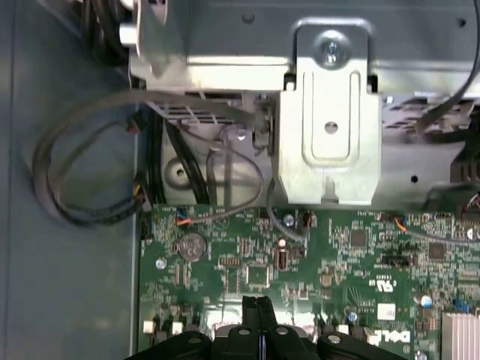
Were the photo reflected across its vertical midline, where would the green circuit board located at (358, 273) end up, right or left? -> Left.
If you stood in front of the camera looking at it, would the green circuit board located at (358, 273) be on your right? -> No.
If an object at the centre and the metal bracket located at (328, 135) were listed from right to left, would the metal bracket be listed before or after the centre object? -> Before.
